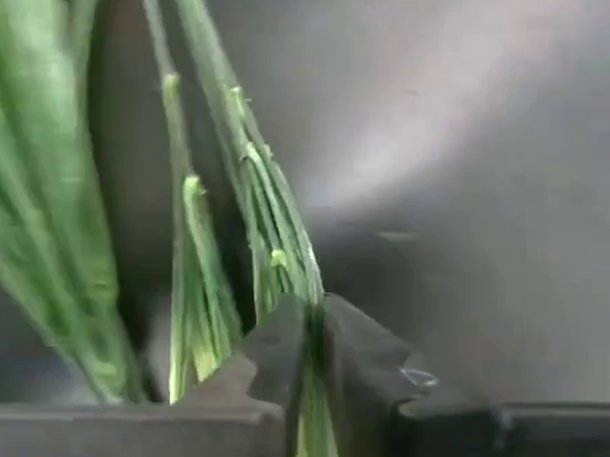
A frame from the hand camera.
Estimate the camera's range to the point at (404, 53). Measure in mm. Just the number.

127

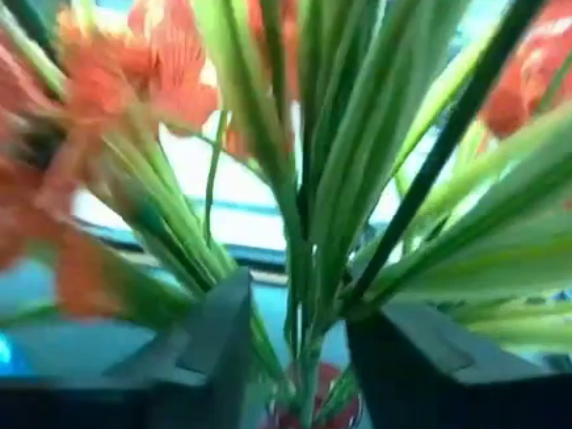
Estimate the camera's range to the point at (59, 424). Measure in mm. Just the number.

34

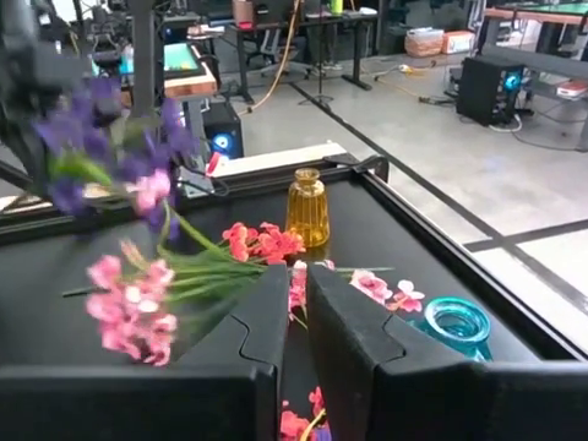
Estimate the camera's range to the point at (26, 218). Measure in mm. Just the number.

693

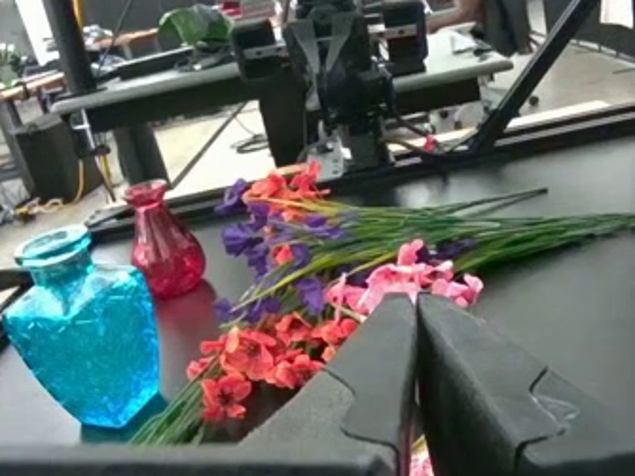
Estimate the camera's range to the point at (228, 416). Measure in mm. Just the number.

391

